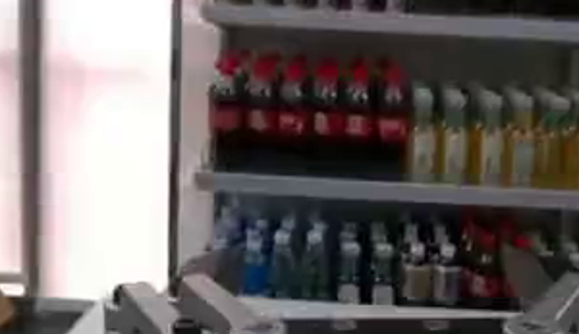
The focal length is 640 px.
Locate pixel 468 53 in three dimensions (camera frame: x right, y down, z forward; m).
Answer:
(0.471, -0.300, 1.627)

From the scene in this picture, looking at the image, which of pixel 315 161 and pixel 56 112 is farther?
pixel 56 112

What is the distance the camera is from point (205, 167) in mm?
1421

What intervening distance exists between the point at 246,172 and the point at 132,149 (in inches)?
31.91

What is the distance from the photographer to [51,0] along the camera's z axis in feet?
6.552

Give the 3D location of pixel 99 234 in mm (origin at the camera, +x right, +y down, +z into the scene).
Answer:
(-614, 214, 2160)

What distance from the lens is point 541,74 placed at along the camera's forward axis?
1637mm

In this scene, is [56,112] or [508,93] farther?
[56,112]

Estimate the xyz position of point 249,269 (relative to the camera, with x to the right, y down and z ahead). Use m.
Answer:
(-0.083, 0.219, 1.427)

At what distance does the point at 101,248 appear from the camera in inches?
85.45

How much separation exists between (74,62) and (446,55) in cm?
116.1

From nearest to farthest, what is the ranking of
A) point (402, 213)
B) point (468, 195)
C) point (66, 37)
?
point (468, 195) → point (402, 213) → point (66, 37)

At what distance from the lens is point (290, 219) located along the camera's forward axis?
1532mm

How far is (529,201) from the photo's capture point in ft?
4.389

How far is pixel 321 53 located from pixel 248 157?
15.15 inches

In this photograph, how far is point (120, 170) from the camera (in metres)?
2.102

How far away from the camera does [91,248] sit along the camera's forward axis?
2173mm

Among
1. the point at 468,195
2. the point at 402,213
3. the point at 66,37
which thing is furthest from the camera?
the point at 66,37

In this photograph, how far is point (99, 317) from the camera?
607 mm

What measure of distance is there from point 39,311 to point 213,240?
1.053 meters

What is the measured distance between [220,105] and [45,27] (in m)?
0.929

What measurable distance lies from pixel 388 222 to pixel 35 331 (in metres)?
1.291
